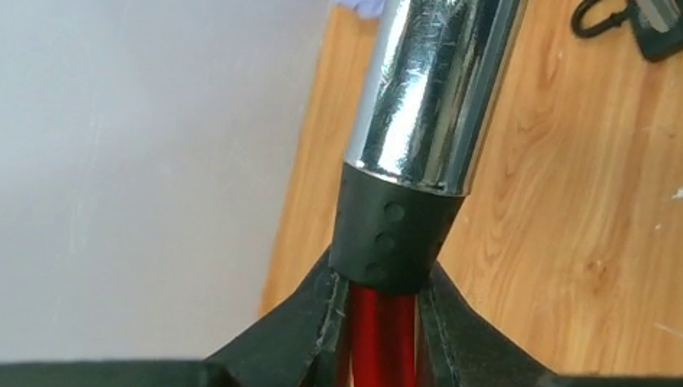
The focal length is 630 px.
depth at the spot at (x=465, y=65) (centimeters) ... 10.3
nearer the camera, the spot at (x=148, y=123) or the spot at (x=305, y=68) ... spot at (x=148, y=123)
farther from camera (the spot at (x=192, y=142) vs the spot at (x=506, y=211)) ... spot at (x=192, y=142)
